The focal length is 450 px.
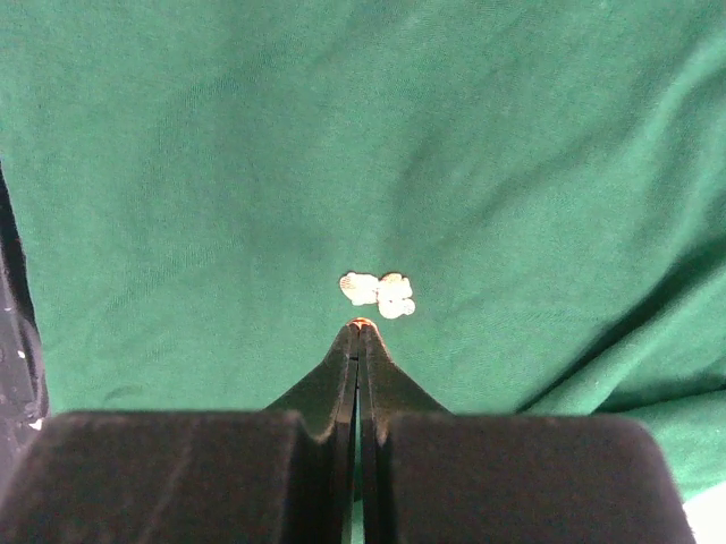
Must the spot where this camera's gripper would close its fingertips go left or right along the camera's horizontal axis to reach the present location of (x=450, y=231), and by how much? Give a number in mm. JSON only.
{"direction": "right", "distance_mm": 35}

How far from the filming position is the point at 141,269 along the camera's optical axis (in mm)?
185

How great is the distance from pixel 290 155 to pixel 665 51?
0.417ft

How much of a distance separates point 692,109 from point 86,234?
0.745ft

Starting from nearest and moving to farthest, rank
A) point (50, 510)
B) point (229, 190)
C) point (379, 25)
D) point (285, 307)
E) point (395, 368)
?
point (50, 510) < point (395, 368) < point (379, 25) < point (229, 190) < point (285, 307)

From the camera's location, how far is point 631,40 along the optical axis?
139 mm

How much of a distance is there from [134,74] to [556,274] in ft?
0.57

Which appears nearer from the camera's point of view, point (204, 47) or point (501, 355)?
point (204, 47)

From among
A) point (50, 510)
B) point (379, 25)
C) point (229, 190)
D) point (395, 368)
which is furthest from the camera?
point (229, 190)

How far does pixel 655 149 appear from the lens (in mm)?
154

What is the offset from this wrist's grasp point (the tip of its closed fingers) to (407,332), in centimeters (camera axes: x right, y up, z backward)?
(2.1, -0.5, -4.5)

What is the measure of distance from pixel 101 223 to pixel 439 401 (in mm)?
165

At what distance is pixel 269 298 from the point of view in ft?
0.62

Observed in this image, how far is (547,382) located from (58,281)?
21.9 centimetres

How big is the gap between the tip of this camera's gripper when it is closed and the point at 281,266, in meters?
0.05

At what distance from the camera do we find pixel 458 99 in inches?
5.94

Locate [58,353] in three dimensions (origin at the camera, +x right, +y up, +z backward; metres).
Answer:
(-0.142, -0.035, -0.205)

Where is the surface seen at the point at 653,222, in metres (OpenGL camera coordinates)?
(0.109, 0.020, -0.166)

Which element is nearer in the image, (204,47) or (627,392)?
(204,47)

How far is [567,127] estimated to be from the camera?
0.502 ft

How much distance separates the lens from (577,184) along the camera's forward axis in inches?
6.36

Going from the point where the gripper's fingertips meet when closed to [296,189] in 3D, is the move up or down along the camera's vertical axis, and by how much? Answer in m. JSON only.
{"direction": "up", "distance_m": 0.052}

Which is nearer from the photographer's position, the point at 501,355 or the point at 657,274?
the point at 657,274

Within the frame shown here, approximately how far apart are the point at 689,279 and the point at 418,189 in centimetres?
11.1

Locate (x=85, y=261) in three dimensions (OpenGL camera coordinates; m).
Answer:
(-0.116, 0.007, -0.184)

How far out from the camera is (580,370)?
0.19 metres

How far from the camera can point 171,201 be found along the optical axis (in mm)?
172
